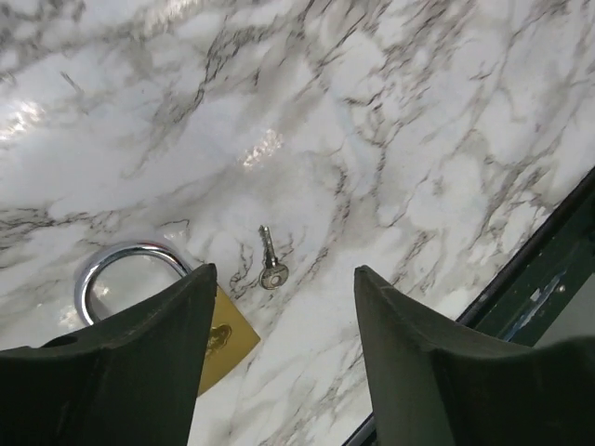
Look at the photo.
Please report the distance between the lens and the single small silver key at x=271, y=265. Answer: 228 millimetres
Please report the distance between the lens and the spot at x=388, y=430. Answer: 96 millimetres
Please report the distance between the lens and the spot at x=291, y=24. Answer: 192 millimetres
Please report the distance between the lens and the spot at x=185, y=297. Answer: 111 millimetres
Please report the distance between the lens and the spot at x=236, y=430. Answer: 253 millimetres
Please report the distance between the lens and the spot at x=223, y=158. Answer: 194 millimetres
